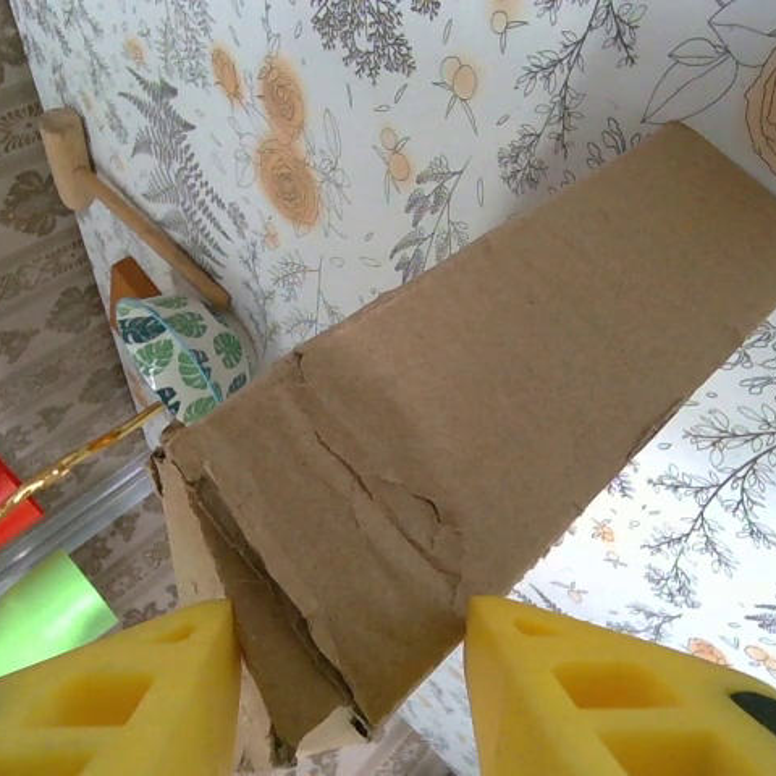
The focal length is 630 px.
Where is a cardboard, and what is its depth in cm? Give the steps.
Pixel: (409, 459)
Opposite edges: (364, 310), (577, 514)
Size in pixels = √((577 − 364)² + (514 − 310)²) = 295 px
True size ≈ 5.1 cm
Depth = focal length × true size / size in pixels = 630 × 5.1 / 295 = 10.9 cm
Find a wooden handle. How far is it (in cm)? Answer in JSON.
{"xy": [128, 214], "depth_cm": 43.8}
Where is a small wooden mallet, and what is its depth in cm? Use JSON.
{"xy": [78, 185], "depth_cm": 45.9}
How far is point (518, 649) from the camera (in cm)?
7.3
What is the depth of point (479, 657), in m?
0.09
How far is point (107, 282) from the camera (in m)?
0.60
